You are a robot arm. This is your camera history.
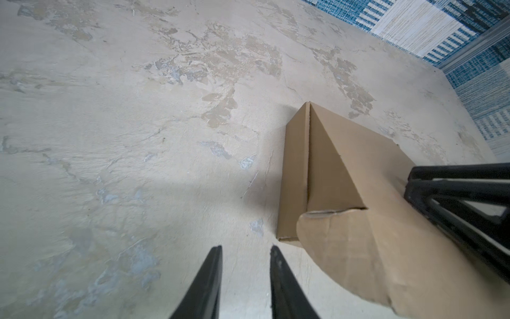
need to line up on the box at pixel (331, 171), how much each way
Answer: Right 7.7 centimetres, up 0.6 centimetres
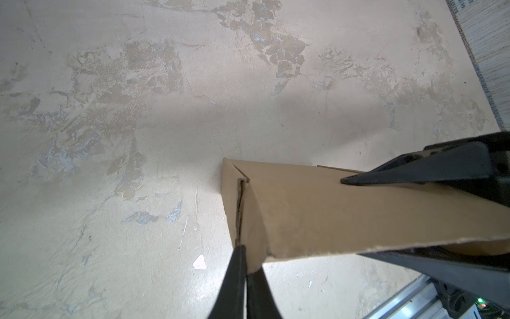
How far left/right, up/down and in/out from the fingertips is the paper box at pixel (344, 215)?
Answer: Right 5.3 centimetres, up 2.0 centimetres, forward 0.7 centimetres
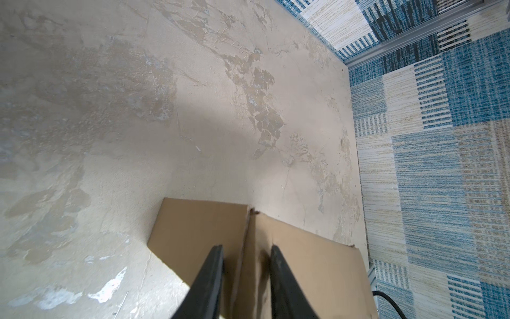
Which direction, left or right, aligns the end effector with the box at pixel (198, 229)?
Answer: Left
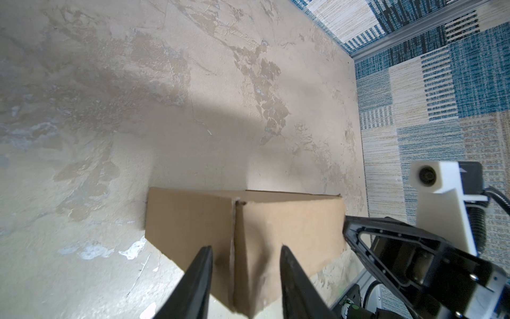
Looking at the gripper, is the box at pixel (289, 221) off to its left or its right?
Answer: Right
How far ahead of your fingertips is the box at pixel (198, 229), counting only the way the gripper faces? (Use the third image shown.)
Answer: 3.0 centimetres
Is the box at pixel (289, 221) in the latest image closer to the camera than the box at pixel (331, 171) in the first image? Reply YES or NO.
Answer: YES
